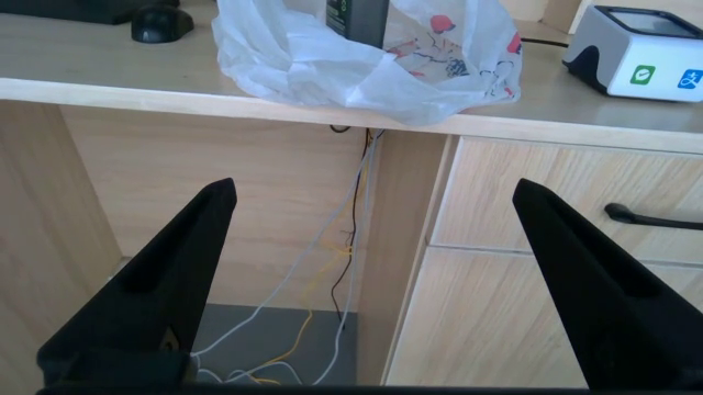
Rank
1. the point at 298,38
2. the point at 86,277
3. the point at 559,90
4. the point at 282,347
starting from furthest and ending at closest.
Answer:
the point at 282,347, the point at 86,277, the point at 559,90, the point at 298,38

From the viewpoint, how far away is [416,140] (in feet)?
1.462

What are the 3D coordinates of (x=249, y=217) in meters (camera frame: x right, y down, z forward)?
(-0.262, 0.034, 0.974)

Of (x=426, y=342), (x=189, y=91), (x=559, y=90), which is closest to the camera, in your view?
(x=189, y=91)

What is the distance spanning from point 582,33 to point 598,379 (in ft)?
1.463

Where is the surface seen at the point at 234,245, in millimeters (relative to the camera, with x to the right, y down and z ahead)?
(-326, 117, 1048)

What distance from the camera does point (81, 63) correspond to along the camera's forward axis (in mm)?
339

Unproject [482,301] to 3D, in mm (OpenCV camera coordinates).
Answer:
(178, 125, 465)

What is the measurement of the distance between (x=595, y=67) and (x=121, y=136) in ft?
2.999

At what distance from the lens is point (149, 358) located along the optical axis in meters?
0.063

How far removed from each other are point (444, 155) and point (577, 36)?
23.9 centimetres

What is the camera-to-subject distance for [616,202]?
1.156ft

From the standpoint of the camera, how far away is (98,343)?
0.064 metres

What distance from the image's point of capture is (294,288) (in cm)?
114.0

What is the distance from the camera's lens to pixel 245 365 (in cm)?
106.1

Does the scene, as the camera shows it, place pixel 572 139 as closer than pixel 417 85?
No

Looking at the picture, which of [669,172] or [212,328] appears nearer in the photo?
[669,172]

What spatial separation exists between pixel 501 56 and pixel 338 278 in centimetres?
87.3

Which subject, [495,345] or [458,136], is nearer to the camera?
[458,136]

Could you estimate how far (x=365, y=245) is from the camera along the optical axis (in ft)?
3.226

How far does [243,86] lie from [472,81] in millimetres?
181

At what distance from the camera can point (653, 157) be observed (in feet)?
1.043

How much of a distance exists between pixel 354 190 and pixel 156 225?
0.574 meters
